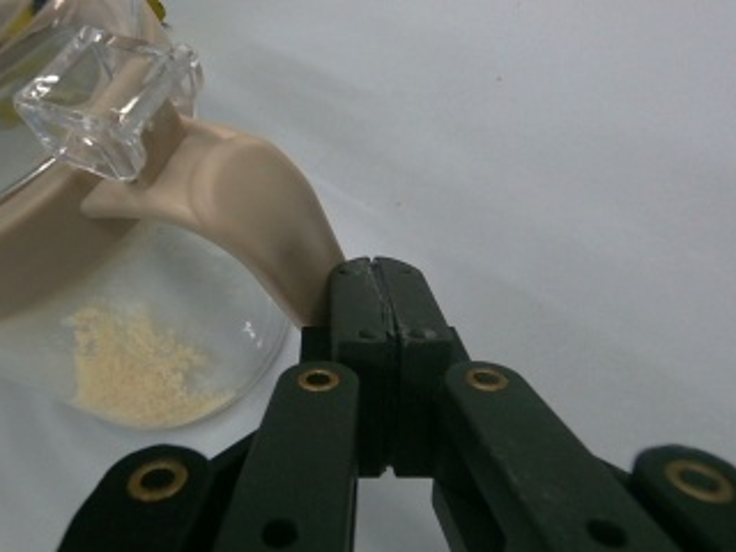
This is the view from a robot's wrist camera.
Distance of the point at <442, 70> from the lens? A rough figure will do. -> I'd estimate 20 centimetres.
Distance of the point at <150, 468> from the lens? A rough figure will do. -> I'd estimate 5 centimetres.
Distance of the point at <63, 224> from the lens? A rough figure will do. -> I'd estimate 7 centimetres.
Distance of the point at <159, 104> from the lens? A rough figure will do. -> I'd estimate 7 centimetres.
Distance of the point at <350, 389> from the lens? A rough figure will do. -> I'd estimate 7 centimetres.
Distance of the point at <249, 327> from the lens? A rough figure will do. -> I'd estimate 16 centimetres.
